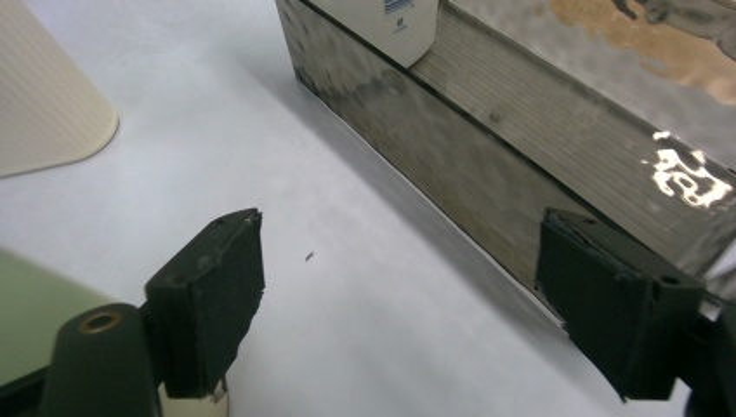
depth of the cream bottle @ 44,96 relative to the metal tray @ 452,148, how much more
approximately 4.8cm
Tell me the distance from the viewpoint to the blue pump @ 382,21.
approximately 22.4cm
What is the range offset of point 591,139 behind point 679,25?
approximately 3.7cm
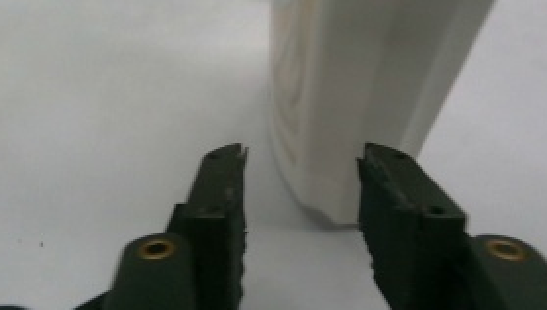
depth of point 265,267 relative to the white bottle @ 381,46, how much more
approximately 5.3cm
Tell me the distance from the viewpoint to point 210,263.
approximately 7.6cm
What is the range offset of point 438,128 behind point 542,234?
approximately 2.7cm
